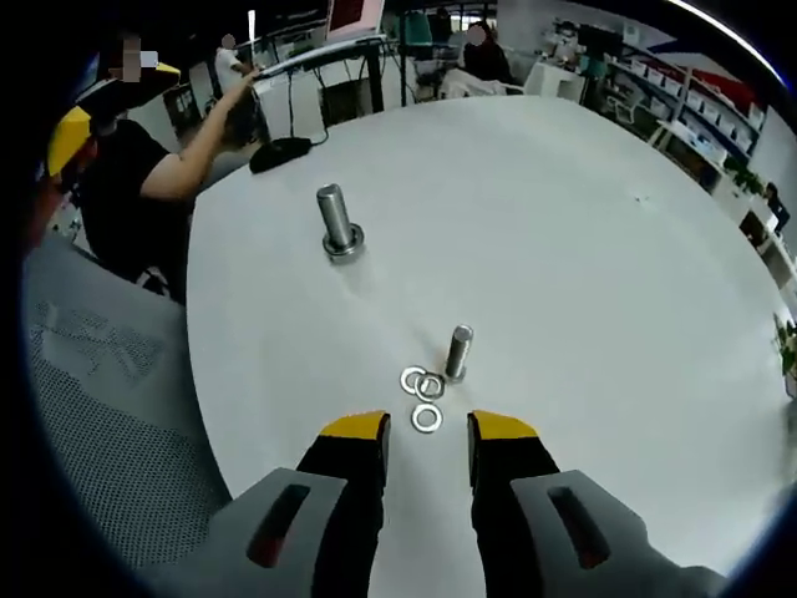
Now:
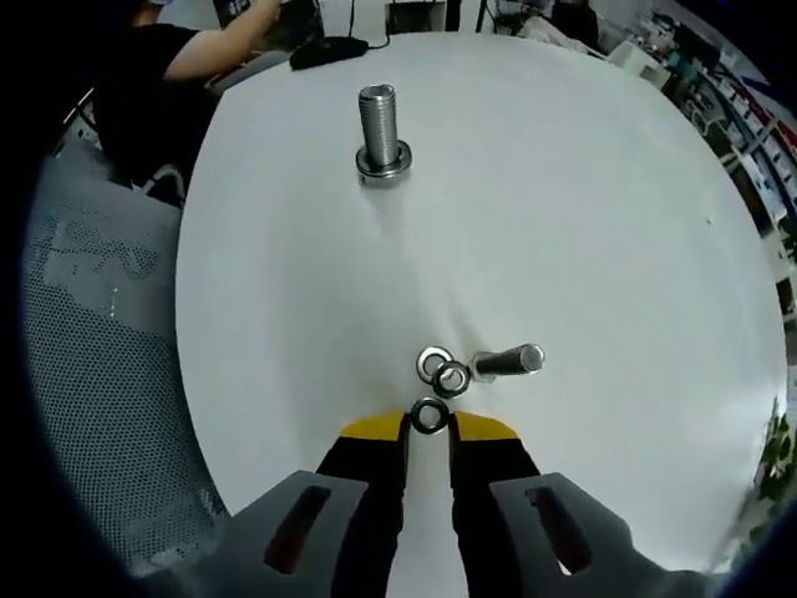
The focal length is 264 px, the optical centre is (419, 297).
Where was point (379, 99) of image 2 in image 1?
[331, 196]
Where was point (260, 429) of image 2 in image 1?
[286, 465]
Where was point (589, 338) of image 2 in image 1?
[537, 328]
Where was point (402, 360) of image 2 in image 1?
[389, 382]
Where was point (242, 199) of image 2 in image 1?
[237, 290]
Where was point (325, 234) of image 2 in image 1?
[311, 305]
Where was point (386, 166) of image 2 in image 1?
[346, 245]
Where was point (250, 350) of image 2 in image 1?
[268, 403]
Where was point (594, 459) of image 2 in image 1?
[582, 423]
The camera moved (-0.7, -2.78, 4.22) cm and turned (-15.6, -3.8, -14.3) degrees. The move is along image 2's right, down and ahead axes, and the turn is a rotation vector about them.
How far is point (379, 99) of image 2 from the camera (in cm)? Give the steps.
In image 1: (331, 196)
Lens distortion: too large to triangulate
Depth by eye ≈ 10.2 cm
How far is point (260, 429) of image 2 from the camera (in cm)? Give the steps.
In image 1: (286, 465)
Lens distortion: too large to triangulate
Depth by eye ≈ 11.7 cm
